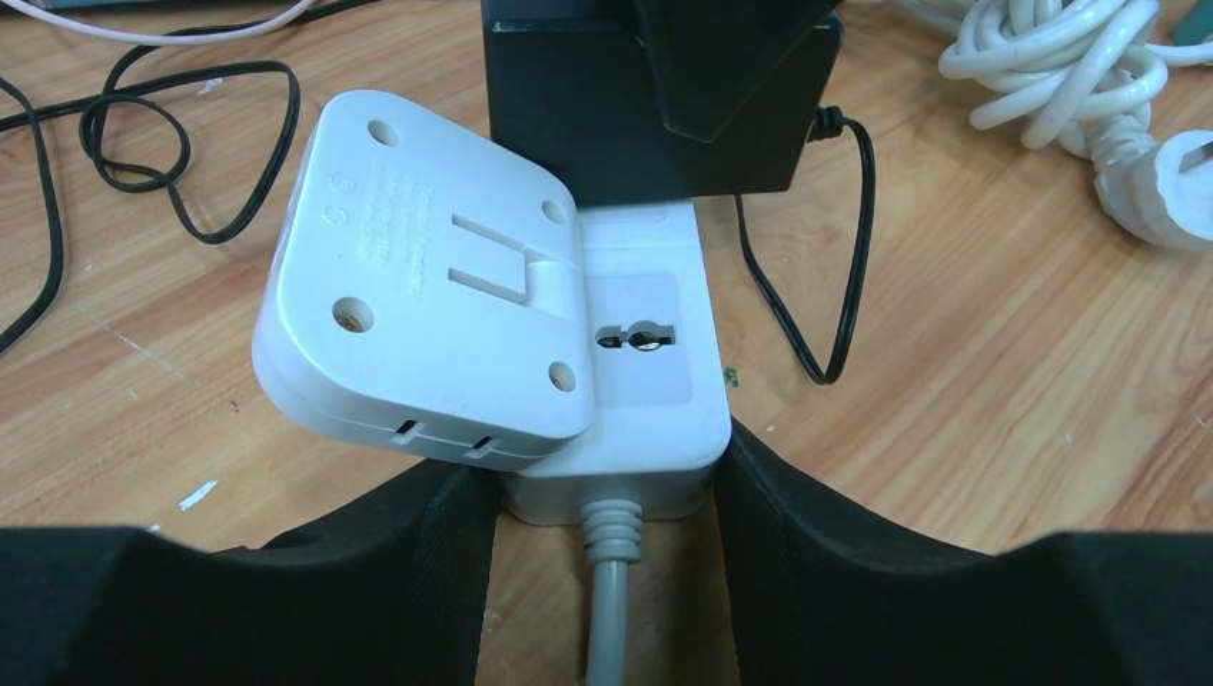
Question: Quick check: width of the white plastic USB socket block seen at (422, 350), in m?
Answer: Roughly 0.053 m.

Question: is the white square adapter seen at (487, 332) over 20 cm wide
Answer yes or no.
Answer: No.

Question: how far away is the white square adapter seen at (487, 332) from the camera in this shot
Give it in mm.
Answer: The depth is 102 mm.

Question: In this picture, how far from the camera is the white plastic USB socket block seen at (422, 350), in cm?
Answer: 9.2 cm or so.

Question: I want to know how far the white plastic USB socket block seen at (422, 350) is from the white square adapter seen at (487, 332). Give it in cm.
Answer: Looks like 1.3 cm.

